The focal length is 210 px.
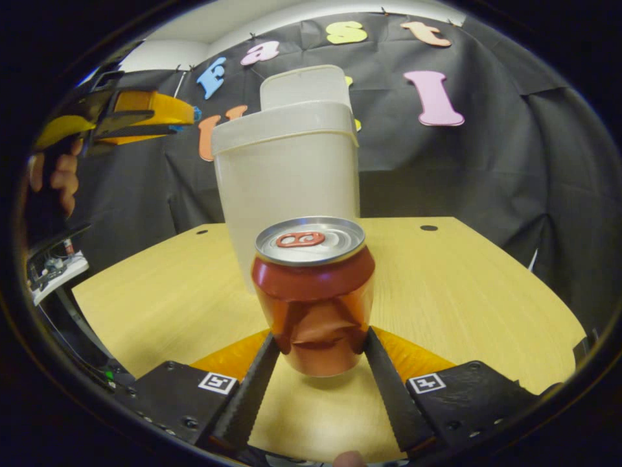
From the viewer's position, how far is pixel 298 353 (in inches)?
3.97

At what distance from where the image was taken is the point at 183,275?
409 mm

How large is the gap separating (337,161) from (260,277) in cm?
19.1

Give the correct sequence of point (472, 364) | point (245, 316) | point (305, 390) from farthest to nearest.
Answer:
point (245, 316)
point (305, 390)
point (472, 364)

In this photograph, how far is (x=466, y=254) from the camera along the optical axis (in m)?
0.35

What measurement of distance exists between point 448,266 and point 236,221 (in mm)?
370

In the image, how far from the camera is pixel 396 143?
0.58 metres

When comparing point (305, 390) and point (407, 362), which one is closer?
point (407, 362)

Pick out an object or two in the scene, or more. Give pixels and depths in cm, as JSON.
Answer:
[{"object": "dented pop can", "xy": [313, 295], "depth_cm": 8.0}, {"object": "bin", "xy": [289, 182], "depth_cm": 24.2}]

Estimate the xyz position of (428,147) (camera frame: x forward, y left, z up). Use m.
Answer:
(0.546, -0.379, 0.327)

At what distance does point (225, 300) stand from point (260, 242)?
26.6 cm

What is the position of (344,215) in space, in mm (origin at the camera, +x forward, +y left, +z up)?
(260, -42, 27)

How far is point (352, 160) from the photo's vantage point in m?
0.25

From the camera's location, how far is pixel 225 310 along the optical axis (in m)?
0.28

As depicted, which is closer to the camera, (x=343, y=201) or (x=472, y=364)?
(x=472, y=364)

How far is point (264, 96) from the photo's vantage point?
358 millimetres

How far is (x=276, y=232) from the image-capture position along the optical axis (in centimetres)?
11.0

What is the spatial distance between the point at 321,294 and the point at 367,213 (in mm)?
671
